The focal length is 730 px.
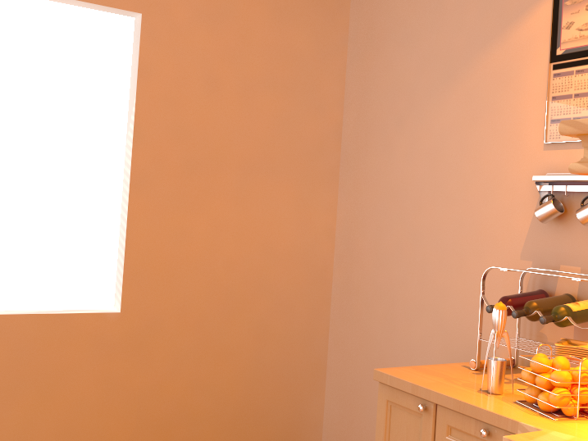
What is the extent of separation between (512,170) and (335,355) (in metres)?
1.49

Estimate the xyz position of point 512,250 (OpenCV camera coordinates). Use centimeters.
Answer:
(85, 12, 283)

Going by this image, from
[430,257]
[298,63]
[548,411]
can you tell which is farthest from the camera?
[298,63]

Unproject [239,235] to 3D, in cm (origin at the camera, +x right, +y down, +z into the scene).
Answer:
(-27, 7, 359)

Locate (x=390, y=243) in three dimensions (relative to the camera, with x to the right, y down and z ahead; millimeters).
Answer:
(463, 111, 3478)

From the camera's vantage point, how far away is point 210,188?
11.5 ft

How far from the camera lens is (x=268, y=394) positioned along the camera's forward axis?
12.2 ft

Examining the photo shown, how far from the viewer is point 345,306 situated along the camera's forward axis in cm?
377

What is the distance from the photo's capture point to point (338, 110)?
152 inches

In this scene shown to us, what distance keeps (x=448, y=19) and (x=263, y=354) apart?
1847 millimetres

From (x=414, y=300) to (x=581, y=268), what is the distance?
905mm

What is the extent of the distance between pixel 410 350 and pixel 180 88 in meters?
1.61

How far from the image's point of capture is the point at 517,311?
95.3 inches

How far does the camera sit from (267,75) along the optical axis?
3630 mm

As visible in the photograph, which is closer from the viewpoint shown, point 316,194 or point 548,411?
point 548,411

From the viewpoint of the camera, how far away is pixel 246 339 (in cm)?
364

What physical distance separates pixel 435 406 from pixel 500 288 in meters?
0.75

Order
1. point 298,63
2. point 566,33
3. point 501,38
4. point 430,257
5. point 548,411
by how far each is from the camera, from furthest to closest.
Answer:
point 298,63, point 430,257, point 501,38, point 566,33, point 548,411

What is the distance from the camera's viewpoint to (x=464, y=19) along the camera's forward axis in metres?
3.11

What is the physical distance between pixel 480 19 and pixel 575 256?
110 centimetres

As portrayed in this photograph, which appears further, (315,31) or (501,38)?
(315,31)

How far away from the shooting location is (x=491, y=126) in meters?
2.95

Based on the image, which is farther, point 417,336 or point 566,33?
point 417,336
